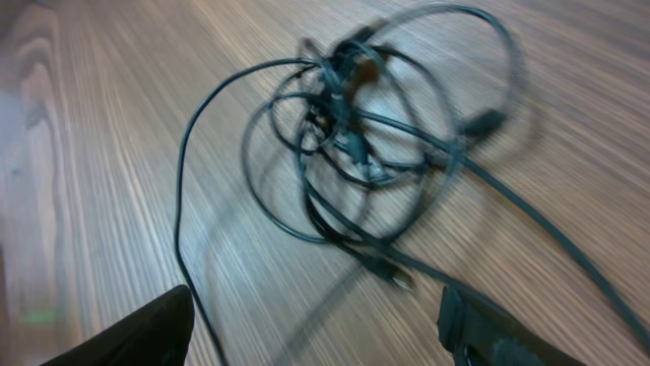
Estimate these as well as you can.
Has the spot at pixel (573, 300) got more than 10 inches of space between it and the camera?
nope
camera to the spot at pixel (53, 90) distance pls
approximately 16.8 inches
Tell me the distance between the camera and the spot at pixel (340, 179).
approximately 8.0 inches
